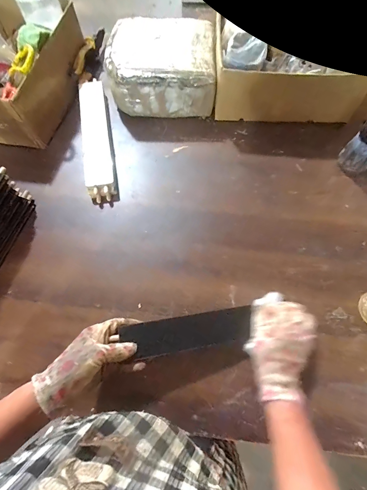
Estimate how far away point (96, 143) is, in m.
0.562
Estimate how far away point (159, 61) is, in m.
0.552
